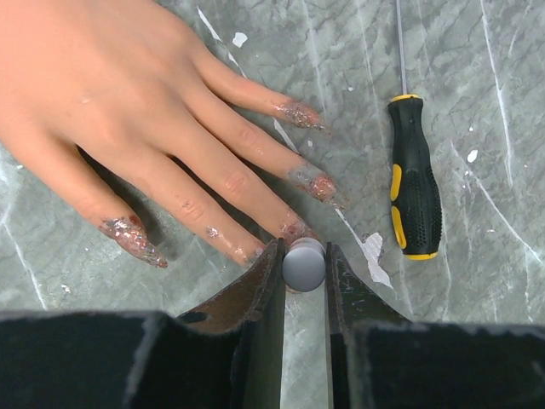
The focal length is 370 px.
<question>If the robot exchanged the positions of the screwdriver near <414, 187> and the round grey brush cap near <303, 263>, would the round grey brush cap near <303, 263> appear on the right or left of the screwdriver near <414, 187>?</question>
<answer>right</answer>
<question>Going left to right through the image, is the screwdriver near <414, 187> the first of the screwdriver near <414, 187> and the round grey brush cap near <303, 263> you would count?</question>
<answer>no</answer>
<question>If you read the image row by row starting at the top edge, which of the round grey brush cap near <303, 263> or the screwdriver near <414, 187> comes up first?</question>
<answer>the screwdriver</answer>
